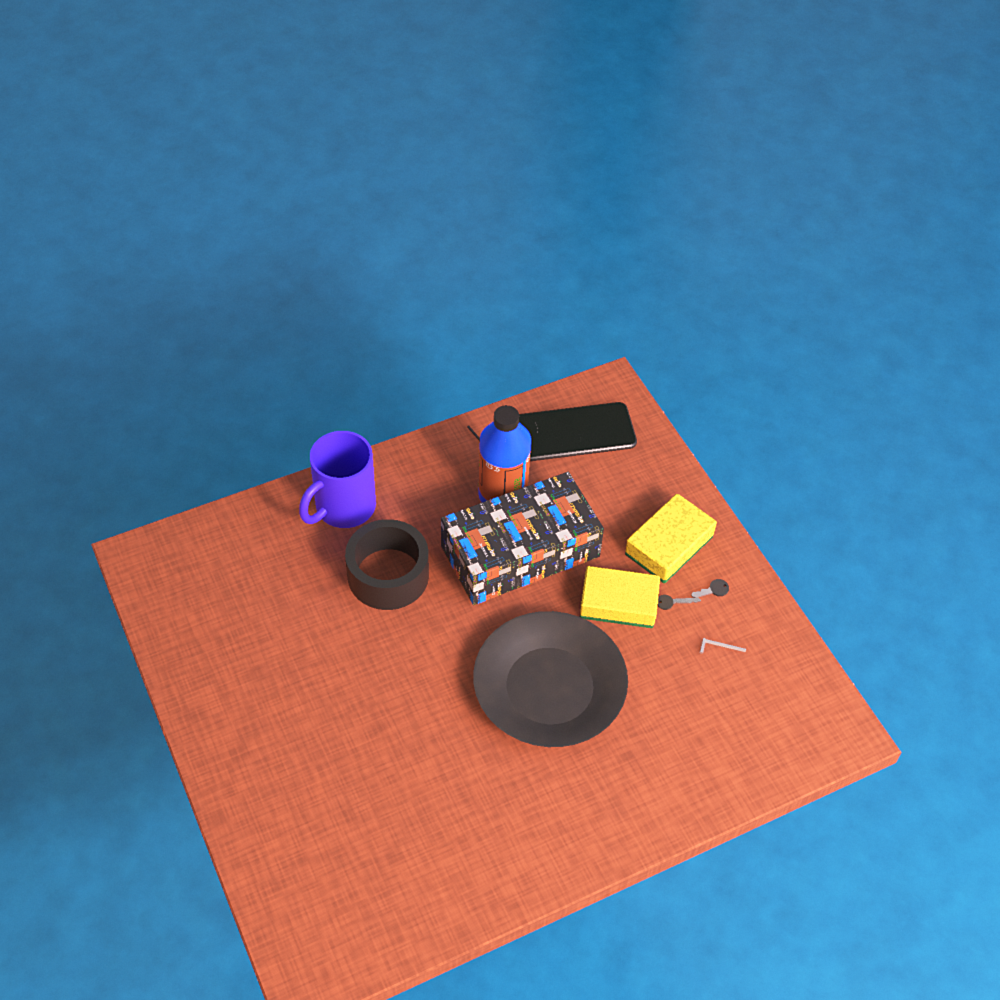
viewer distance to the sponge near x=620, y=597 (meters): 1.72
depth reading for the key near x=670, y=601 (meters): 1.75
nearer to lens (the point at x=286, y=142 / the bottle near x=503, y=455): bottle near x=503, y=455
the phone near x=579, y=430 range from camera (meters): 1.90
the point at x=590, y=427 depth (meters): 1.90
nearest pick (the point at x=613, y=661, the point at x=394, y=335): point at x=613, y=661
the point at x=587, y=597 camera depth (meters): 1.72
